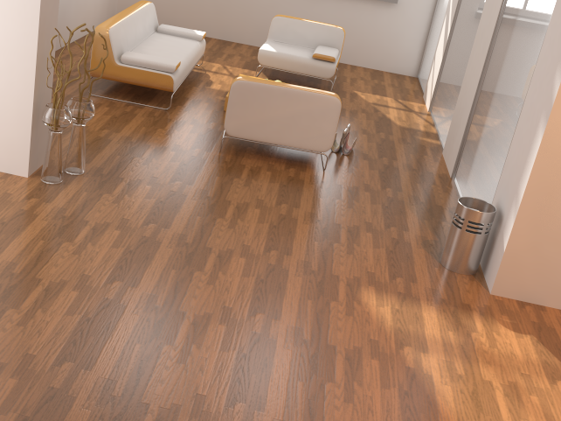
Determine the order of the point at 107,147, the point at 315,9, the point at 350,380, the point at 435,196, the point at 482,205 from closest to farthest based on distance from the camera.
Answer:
the point at 350,380 < the point at 482,205 < the point at 107,147 < the point at 435,196 < the point at 315,9

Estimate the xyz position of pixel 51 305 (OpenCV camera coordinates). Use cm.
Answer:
(-117, 49, 388)

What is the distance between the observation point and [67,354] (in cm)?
355

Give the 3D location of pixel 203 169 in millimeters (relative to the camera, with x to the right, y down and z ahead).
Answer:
(-605, -322, 6031)

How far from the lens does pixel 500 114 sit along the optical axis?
5765 mm

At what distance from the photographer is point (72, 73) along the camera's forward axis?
7.81m

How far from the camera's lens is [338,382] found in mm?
3788

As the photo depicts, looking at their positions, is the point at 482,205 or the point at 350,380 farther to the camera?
the point at 482,205

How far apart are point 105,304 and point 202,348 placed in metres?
0.59

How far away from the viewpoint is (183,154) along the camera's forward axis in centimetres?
625

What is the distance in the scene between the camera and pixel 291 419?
346cm

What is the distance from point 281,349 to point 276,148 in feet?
10.3

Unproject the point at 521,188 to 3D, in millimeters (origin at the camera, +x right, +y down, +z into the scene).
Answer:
(1447, -134, 4801)

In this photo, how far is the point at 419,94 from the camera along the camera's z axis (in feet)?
32.0

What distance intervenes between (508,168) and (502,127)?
1.84ft

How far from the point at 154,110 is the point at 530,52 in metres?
3.42

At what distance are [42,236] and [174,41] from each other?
4.36m

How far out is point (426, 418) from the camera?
12.0 ft

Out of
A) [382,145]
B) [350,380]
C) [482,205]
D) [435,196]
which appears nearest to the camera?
[350,380]

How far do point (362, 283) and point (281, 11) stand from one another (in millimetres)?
6558

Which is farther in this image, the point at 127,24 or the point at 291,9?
the point at 291,9

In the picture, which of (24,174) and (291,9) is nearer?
(24,174)

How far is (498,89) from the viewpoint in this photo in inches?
235
